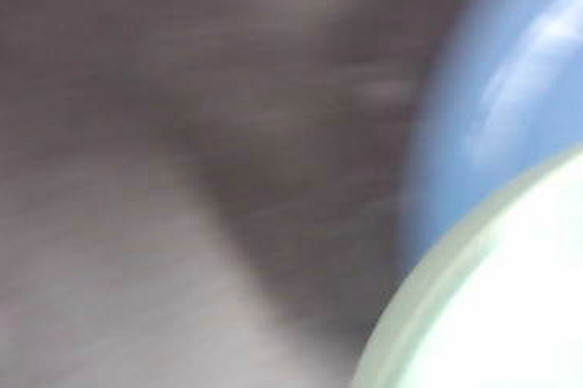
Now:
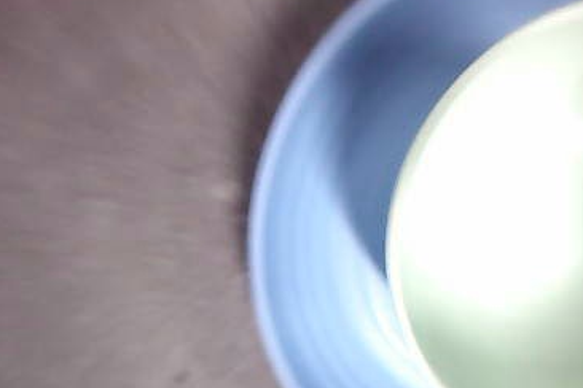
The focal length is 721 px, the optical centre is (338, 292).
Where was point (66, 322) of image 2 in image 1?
[143, 238]
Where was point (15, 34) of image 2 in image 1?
out of view
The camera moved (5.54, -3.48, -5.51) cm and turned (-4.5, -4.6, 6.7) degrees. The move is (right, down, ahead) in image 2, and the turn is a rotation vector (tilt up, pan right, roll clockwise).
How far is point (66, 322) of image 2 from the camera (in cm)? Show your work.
Same point in image 1: (143, 238)
Lens distortion: small
Without the rotation = (143, 238) rotated by (4.5, 4.6, -6.7) degrees = (194, 202)
Disparity in x = 194 - 66 = 128 px
Pixels from centre = 194 - 338 = -144 px
Depth = (focal length · move right - pixels from centre · move ahead) / disparity = (721 · 5.54 - (-144) · (-5.51)) / 128 = (3994.34 - 793.44) / 128 = 3200.9 / 128 = 25.0 cm
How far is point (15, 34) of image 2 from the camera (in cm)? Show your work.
Same point in image 1: out of view, so can't triangulate
Depth by eye ≈ 22.9 cm
